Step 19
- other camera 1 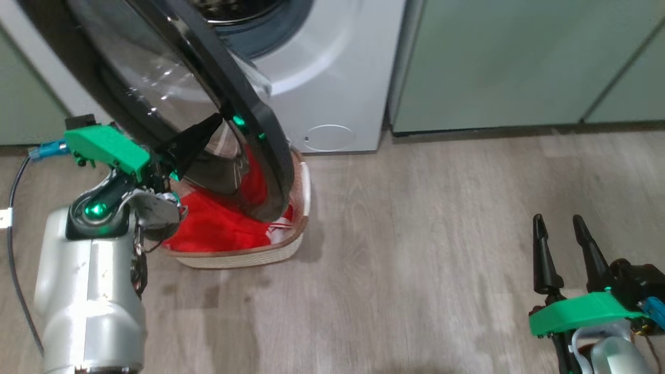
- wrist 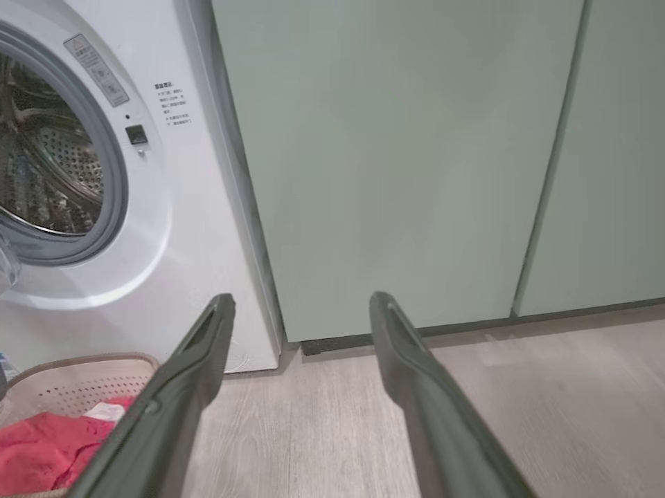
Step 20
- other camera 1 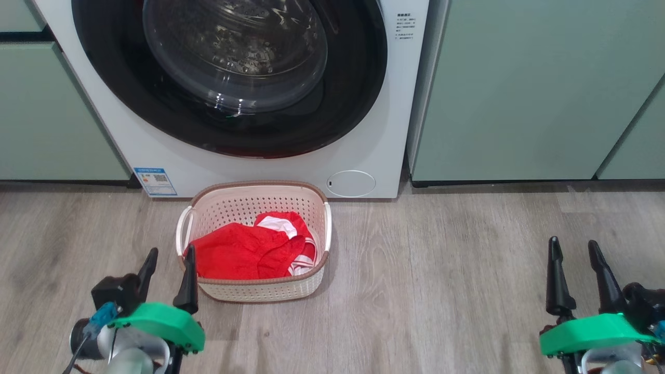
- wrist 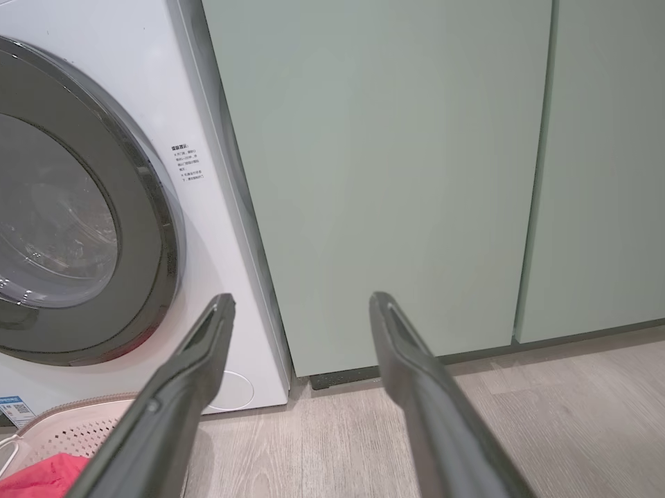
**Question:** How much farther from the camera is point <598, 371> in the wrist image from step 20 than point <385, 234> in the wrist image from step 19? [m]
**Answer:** 0.15 m

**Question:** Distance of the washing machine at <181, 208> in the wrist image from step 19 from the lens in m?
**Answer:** 0.47 m

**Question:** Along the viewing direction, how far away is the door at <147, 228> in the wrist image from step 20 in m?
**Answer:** 0.45 m

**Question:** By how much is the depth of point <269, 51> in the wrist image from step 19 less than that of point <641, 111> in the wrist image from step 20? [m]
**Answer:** 0.10 m

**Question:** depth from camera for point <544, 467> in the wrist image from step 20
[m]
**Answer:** 0.52 m

